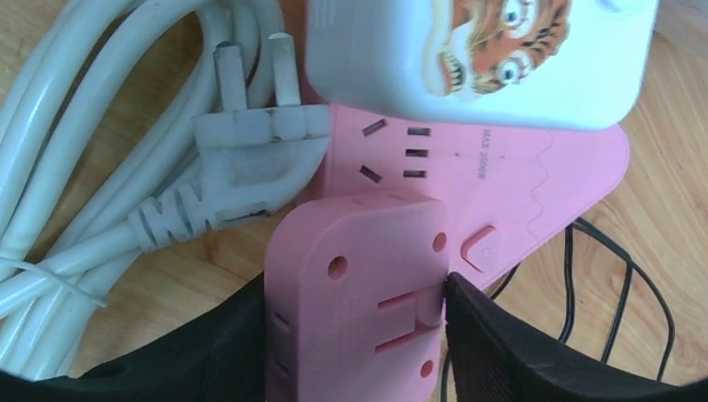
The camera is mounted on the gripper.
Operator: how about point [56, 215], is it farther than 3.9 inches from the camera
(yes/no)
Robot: yes
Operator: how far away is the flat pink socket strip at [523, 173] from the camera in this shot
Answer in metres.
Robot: 0.160 metres
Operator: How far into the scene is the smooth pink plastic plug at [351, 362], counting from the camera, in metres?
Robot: 0.124 metres
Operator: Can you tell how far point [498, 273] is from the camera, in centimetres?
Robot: 16.6 centimetres
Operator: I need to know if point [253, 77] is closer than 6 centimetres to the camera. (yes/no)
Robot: no
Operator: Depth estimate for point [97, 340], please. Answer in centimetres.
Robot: 14.6 centimetres
